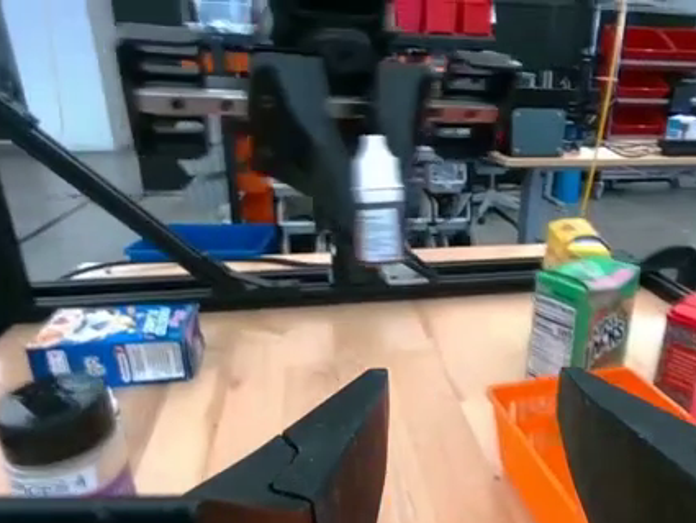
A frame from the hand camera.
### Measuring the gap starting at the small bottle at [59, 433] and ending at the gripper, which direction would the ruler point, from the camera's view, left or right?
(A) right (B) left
(A)

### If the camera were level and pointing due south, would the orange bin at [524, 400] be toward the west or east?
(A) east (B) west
(B)

